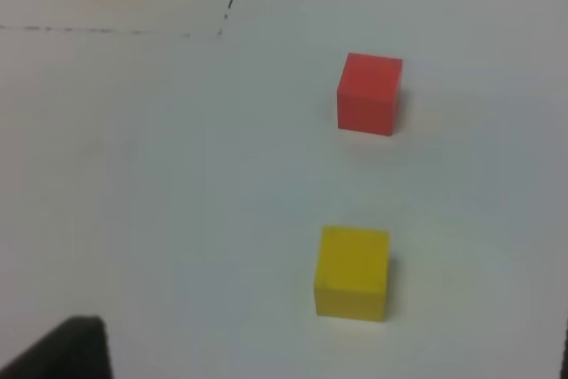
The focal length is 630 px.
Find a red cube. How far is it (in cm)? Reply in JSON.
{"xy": [370, 95], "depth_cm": 42.2}
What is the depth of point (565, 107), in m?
0.45
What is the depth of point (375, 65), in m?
0.44
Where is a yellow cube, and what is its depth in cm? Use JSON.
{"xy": [352, 273], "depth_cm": 34.4}
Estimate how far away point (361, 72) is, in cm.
43.4
